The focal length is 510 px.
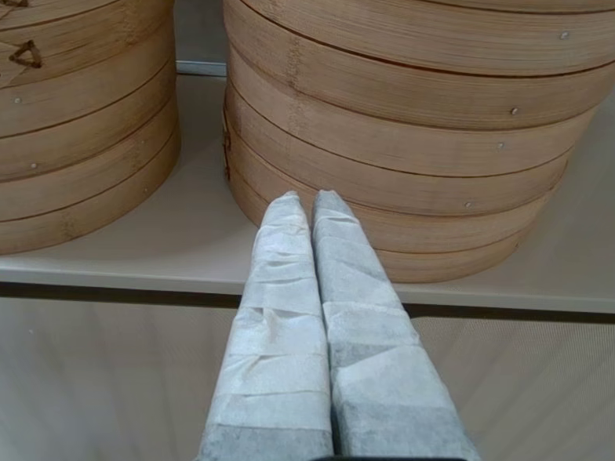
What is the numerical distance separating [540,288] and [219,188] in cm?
24.2

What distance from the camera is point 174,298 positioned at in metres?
0.341

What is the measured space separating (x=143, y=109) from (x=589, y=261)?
1.092 feet

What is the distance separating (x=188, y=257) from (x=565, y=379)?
0.323 meters

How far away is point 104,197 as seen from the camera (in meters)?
0.348

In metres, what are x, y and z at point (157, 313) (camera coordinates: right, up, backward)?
(-0.104, -0.058, -0.345)

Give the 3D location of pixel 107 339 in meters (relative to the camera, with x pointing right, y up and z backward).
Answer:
(-0.149, -0.082, -0.367)

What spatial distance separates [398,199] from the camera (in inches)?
11.41

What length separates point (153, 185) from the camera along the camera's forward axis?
383 millimetres

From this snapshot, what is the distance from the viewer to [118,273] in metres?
0.328

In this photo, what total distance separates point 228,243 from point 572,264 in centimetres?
24.3

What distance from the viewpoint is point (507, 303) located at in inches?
13.71

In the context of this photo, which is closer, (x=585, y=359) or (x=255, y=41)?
(x=255, y=41)

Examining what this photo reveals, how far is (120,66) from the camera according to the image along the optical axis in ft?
0.981

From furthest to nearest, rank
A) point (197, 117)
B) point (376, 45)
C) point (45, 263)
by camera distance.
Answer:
point (197, 117), point (45, 263), point (376, 45)

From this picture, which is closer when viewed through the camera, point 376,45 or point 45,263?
point 376,45

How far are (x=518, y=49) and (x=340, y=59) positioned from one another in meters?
0.080

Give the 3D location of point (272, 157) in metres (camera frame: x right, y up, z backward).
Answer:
(-0.022, 0.046, -0.316)

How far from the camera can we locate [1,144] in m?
0.277

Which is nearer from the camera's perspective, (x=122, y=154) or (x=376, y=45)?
(x=376, y=45)

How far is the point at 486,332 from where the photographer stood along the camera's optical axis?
1.220 ft

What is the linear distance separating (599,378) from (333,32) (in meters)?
0.368

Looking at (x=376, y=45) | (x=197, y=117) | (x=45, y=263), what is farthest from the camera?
(x=197, y=117)
